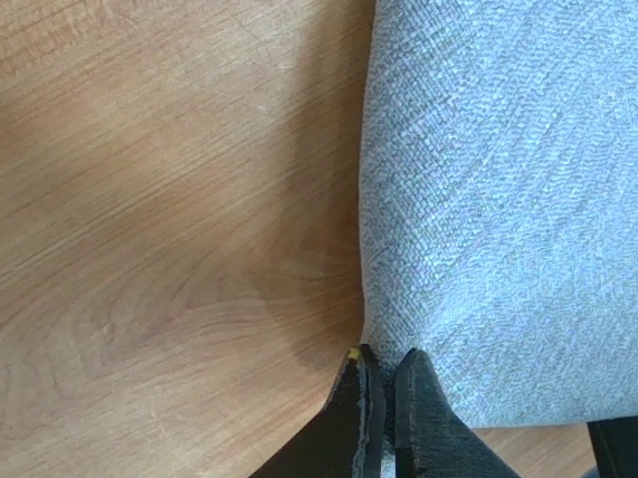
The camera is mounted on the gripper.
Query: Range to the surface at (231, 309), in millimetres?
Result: About 156 millimetres.
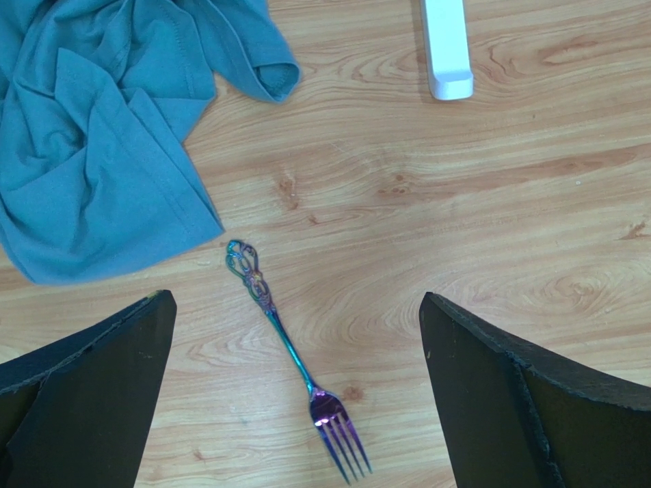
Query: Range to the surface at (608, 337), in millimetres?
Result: About 363 millimetres.
